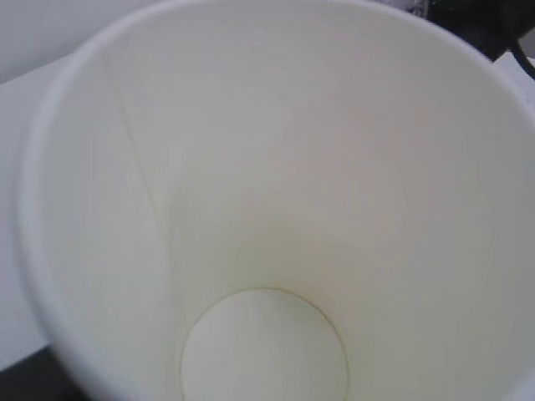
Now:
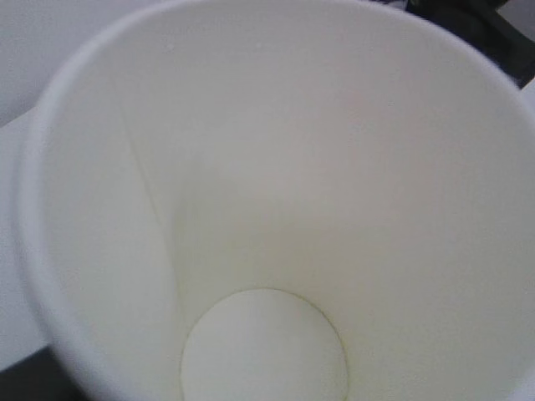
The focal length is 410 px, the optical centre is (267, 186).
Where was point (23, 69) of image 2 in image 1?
[60, 19]
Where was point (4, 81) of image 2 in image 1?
[41, 28]
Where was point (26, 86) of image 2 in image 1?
[60, 36]
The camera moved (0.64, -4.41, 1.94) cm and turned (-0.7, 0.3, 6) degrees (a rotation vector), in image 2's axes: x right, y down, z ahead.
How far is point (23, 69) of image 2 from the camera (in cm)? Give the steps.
Same point in image 1: (60, 19)
Lens distortion: small
Corrected for the turn = (60, 19) rotated by (0.7, -0.3, -6) degrees = (40, 36)
Shift in y = 36 − 69 = -33 px
Pixels from centre = 36 − 186 = -150 px
Depth = (focal length × move down − pixels from centre × move ahead) / shift = (410 × (-4.41) − (-150) × 1.94) / (-33) = (-1808.1 − (-291)) / (-33) = -1517.1 / (-33) = 46.0 cm
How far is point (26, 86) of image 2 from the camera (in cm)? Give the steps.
Same point in image 1: (60, 36)
Lens distortion: small
Corrected for the turn = (60, 36) rotated by (0.7, -0.3, -6) degrees = (41, 53)
Shift in y = 53 − 86 = -33 px
Pixels from centre = 53 − 186 = -133 px
Depth = (focal length × move down − pixels from centre × move ahead) / shift = (410 × (-4.41) − (-133) × 1.94) / (-33) = (-1808.1 − (-258.02)) / (-33) = -1550.08 / (-33) = 47.0 cm
